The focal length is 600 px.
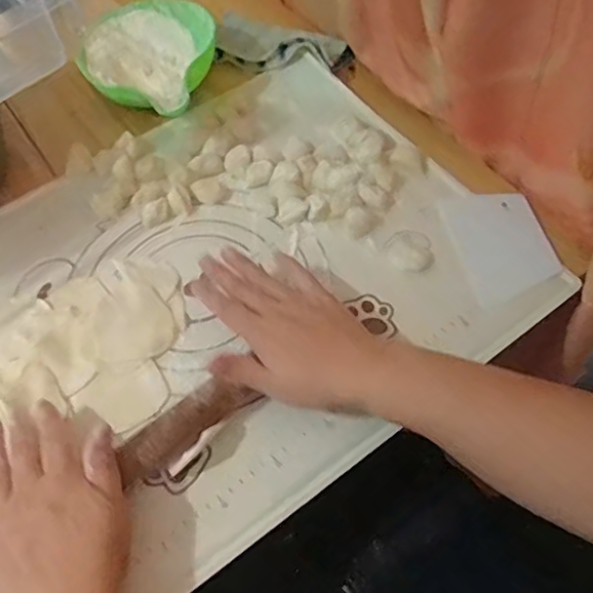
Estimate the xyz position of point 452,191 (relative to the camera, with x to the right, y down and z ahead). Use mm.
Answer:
(149, -100, 579)

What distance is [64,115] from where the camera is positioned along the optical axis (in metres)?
0.661

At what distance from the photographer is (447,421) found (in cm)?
38.7

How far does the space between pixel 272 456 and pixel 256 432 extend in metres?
0.022

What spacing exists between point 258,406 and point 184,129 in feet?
1.033

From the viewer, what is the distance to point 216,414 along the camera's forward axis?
441mm

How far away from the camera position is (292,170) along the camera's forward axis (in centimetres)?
57.7

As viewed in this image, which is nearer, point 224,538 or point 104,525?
point 104,525

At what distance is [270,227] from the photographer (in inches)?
22.20

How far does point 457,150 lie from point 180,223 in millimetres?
288

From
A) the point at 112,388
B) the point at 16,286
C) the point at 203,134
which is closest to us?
the point at 112,388

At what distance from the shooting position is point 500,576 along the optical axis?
465 mm

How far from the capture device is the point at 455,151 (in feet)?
2.022

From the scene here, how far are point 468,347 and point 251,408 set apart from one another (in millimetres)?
181

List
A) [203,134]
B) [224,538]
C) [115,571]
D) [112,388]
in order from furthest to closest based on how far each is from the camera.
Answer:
1. [203,134]
2. [112,388]
3. [224,538]
4. [115,571]

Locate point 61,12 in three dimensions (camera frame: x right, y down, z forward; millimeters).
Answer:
(-188, -227, 484)

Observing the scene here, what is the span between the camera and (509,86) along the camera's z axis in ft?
1.587

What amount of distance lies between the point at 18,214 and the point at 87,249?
0.295ft

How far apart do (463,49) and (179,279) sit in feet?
1.000

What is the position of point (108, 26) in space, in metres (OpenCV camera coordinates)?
(-0.208, -0.299, 0.671)

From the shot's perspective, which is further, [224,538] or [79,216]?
[79,216]

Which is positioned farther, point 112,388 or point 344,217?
point 344,217

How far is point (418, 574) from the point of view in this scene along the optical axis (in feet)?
1.585
